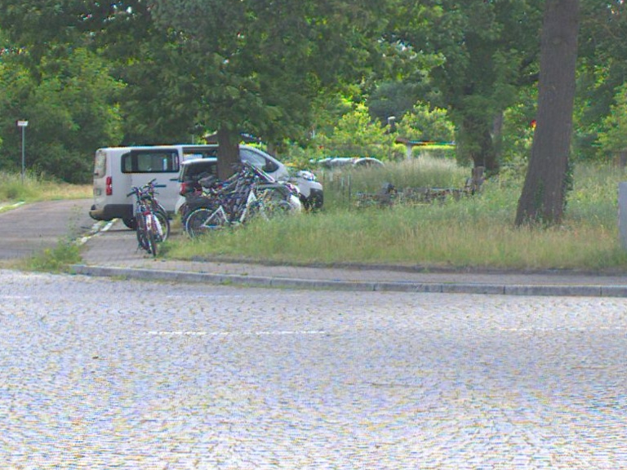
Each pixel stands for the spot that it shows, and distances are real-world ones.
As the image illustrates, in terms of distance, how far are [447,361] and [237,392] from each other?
277cm

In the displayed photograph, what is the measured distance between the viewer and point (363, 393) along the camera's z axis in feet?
57.3

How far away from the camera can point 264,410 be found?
16.4 m

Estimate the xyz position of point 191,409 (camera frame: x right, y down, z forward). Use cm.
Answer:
(-71, 102, 1644)

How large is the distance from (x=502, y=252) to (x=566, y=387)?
16784 millimetres

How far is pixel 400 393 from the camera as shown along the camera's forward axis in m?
17.5

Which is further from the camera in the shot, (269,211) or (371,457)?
(269,211)

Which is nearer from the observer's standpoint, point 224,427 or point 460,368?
point 224,427

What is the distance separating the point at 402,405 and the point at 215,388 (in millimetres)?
1711

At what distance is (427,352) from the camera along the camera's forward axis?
2088 cm

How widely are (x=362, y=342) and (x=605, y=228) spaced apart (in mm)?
18685

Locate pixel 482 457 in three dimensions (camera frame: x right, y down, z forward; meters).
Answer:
(0.84, 1.10, 13.88)

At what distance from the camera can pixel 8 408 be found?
1648 centimetres

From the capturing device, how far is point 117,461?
44.5ft

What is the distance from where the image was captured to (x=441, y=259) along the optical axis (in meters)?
35.1

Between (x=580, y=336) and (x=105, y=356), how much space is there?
4257 millimetres

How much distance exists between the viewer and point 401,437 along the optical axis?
587 inches

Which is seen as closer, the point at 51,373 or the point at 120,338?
the point at 51,373

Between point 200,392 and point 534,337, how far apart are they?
5.51m

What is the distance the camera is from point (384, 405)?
16.6 meters

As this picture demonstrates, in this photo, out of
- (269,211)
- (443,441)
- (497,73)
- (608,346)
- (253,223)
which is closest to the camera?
(443,441)

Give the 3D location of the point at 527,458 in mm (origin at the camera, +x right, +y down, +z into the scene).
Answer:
(1063, 1100, 13904)

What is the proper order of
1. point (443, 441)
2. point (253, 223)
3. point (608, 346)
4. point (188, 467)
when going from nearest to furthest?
point (188, 467), point (443, 441), point (608, 346), point (253, 223)
